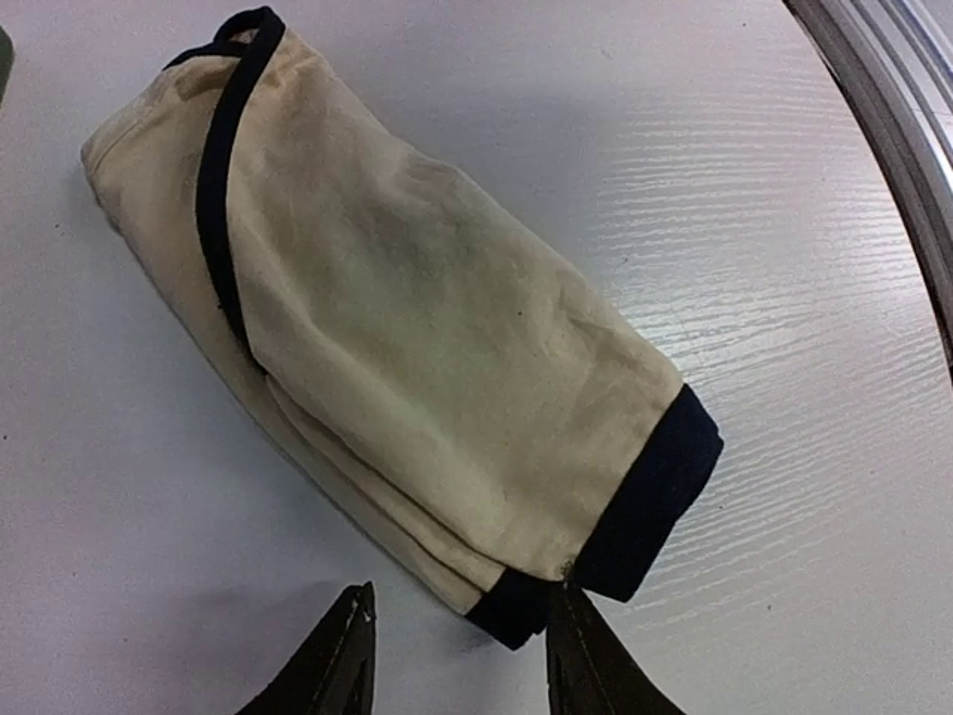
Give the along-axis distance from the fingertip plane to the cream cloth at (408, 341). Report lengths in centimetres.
Approx. 4.8 cm.
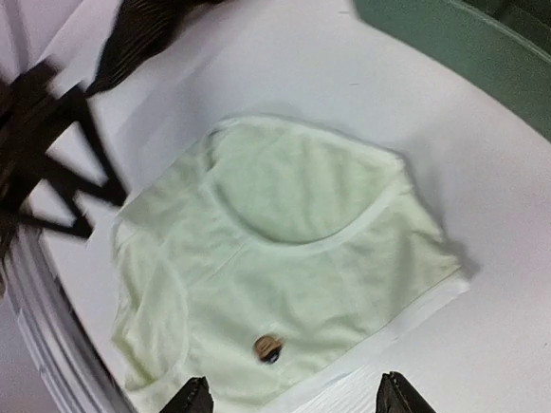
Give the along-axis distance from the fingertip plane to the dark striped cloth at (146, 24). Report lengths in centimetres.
Approx. 26.4 cm.
